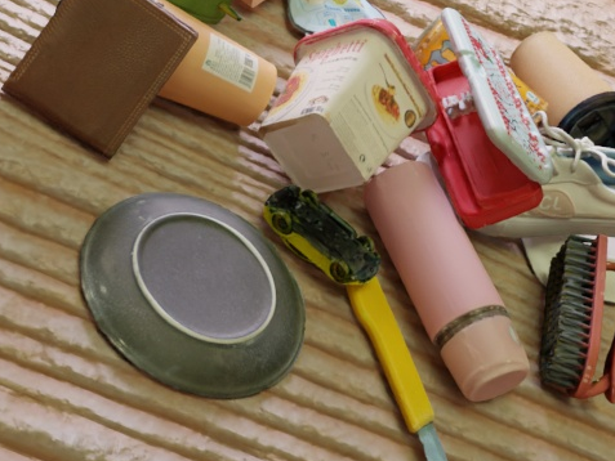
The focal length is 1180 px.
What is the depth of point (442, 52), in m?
1.163
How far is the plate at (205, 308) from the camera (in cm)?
85.7
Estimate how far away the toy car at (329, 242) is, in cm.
94.0
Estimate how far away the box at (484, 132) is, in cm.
101.9
